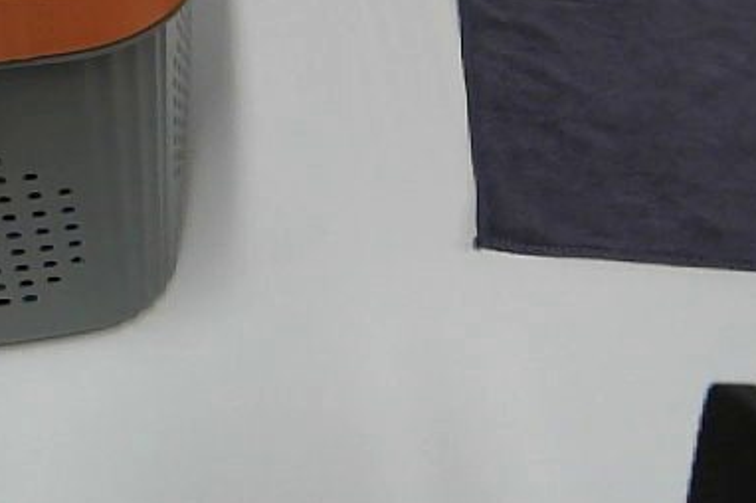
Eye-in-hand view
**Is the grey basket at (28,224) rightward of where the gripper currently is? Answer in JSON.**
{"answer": false}

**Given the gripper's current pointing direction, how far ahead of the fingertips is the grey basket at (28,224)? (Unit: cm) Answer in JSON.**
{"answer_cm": 22.9}

